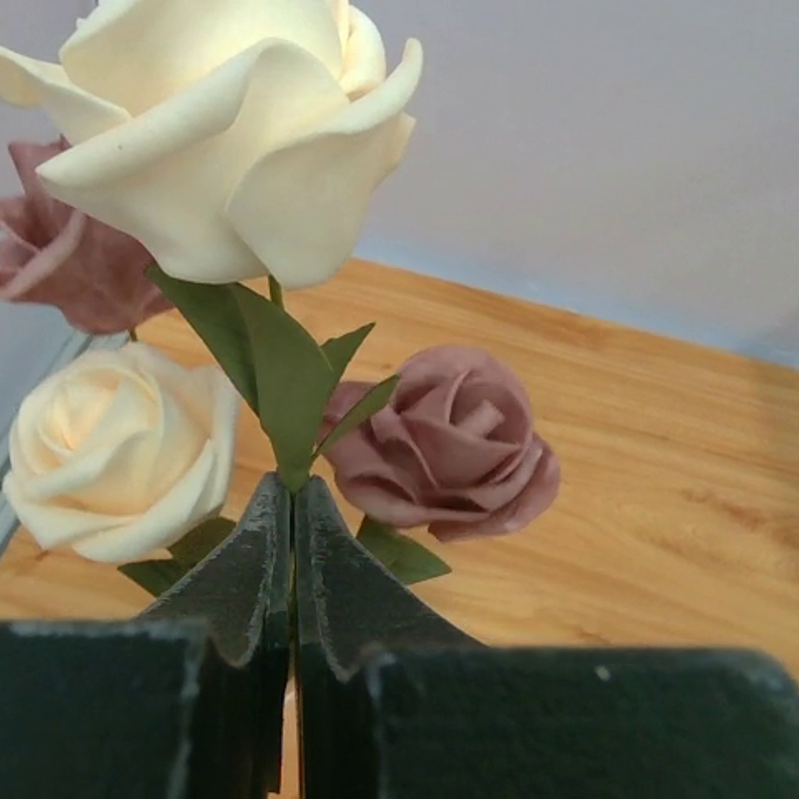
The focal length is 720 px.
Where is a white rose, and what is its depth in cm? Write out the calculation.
Location: (125, 423)
Opposite edges: (100, 559), (141, 345)
Apparent span = sqrt((141 - 100)^2 + (559 - 345)^2) = 218 px
True span ≈ 4.5 cm
Depth = focal length * true span / apparent span = 720 * 4.5 / 218 = 14.9 cm
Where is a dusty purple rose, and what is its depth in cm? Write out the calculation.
Location: (448, 465)
Opposite edges: (397, 526), (520, 384)
Apparent span = sqrt((520 - 397)^2 + (526 - 384)^2) = 188 px
True span ≈ 3.9 cm
Depth = focal length * true span / apparent span = 720 * 3.9 / 188 = 14.9 cm
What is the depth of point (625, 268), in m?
0.469
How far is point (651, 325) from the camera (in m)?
0.489
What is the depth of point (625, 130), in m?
0.406
